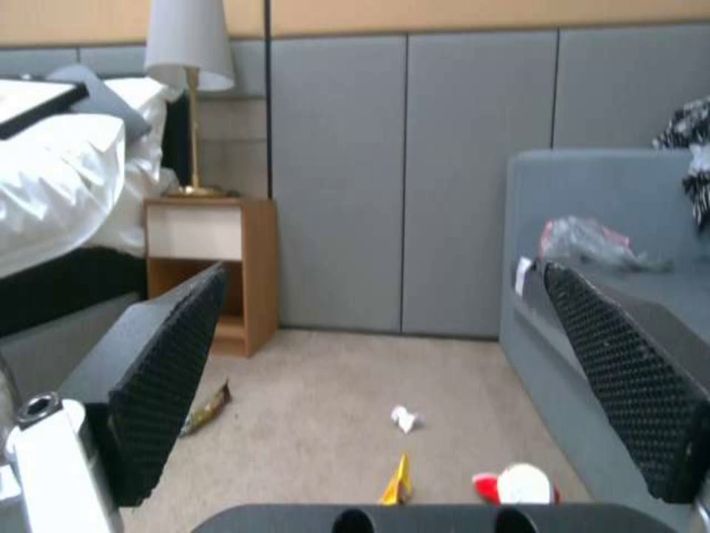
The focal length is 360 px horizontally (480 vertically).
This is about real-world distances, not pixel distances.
The spot at pixel (554, 488) is how far from the spot at pixel (447, 392)?
Answer:
Just about 17.2 inches.
The spot at pixel (233, 394) is how far from the spot at pixel (215, 87)?
Answer:
Just about 36.5 inches.
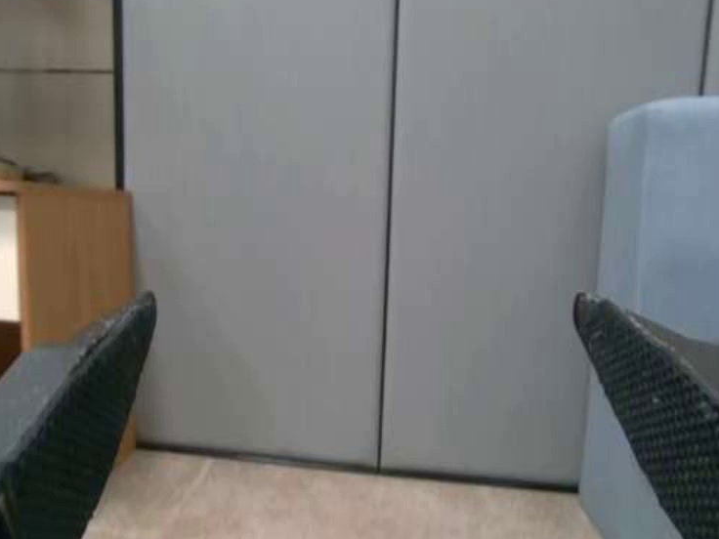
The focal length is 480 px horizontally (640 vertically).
The spot at pixel (252, 245) is how far from the spot at pixel (574, 186)?
Answer:
Just about 24.8 inches.
The spot at pixel (378, 439) is how far from the spot at pixel (213, 186)?
Answer:
Just about 20.7 inches.
